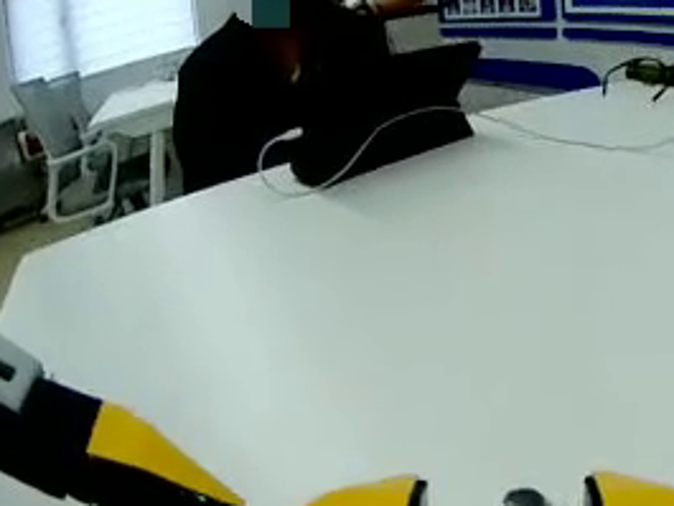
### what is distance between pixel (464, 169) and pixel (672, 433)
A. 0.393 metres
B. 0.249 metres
A.

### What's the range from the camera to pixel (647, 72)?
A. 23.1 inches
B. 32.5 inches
B.

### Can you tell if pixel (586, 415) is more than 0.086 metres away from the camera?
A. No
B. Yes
B.

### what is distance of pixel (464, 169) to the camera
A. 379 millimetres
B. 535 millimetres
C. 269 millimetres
B.

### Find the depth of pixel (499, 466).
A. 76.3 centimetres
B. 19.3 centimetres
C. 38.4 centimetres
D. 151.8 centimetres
B.

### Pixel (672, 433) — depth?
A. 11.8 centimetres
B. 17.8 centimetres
B.

